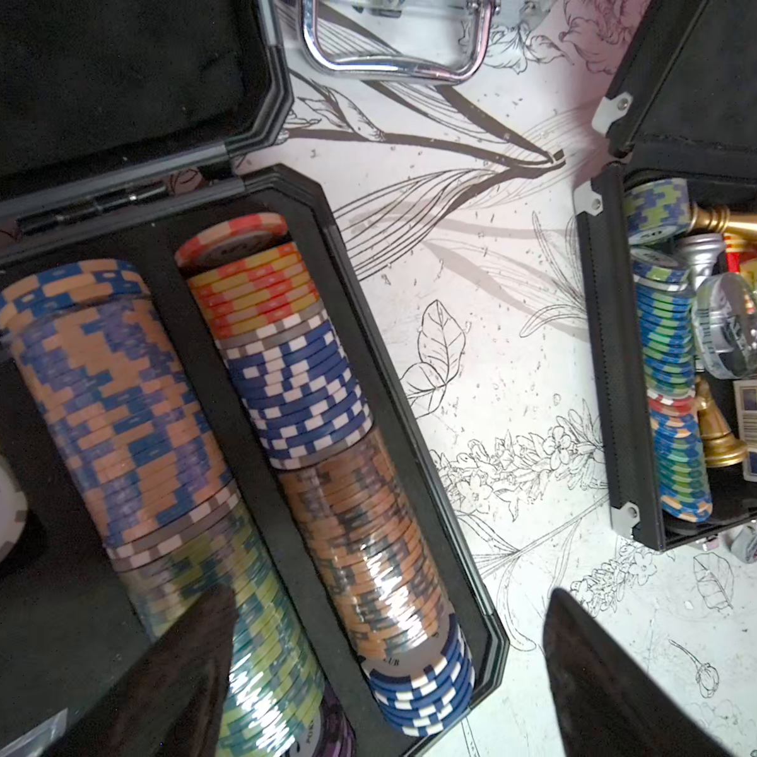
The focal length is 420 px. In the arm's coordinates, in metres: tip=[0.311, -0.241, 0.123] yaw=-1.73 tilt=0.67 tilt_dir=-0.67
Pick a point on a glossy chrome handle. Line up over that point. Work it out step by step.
Glossy chrome handle: at (362, 67)
Where the gripper would land: (340, 550)
Offset right in the image ≈ 0.022 m
Offset up in the image ≈ 0.207 m
Image right, in the arm's axes = (cos(yaw), sin(yaw)) = (cos(-1.73), sin(-1.73)) = (-0.159, -0.987)
Image up, in the arm's axes = (-sin(yaw), cos(yaw)) = (0.987, -0.159)
Move = offset right × image right + offset up × image up = 0.022 × (-0.159, -0.987) + 0.207 × (0.987, -0.159) = (0.201, -0.055) m
Target = tip + move = (0.311, -0.241) + (0.201, -0.055) = (0.512, -0.296) m
Length of the move = √(0.201² + (-0.055)²) = 0.208 m
Lined up before moving (within 0.02 m)? 0.208 ≥ 0.02, so no
